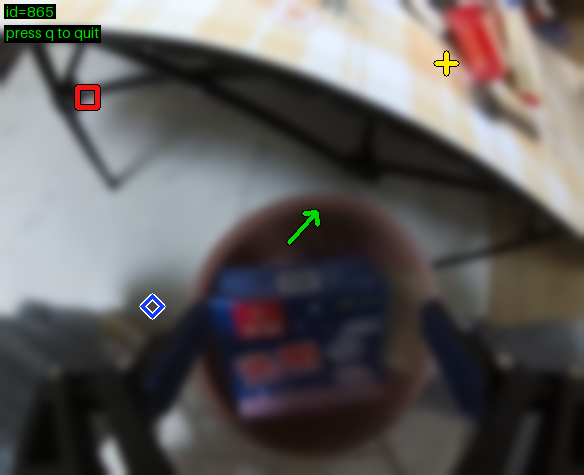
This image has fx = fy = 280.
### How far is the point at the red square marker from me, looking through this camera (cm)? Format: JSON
{"answer_cm": 24.0}

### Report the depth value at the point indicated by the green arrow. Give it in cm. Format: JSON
{"answer_cm": 27.4}

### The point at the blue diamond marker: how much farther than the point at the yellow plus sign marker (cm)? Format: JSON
{"answer_cm": 36.9}

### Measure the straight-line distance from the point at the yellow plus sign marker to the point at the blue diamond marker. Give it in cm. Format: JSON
{"answer_cm": 58.4}

